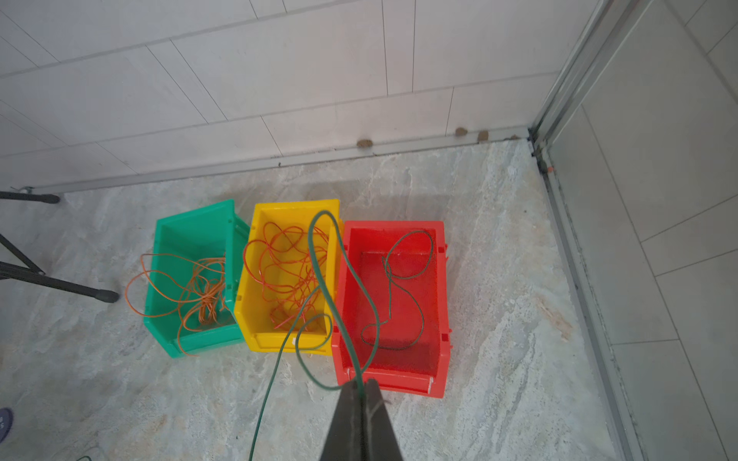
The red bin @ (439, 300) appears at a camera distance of 27.8 centimeters.
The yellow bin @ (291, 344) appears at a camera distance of 33.1 centimeters.
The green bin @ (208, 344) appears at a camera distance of 35.3 centimeters.
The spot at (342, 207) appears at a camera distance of 43.1 centimeters.
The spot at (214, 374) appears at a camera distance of 37.3 centimeters.
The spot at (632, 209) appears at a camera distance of 28.8 centimeters.
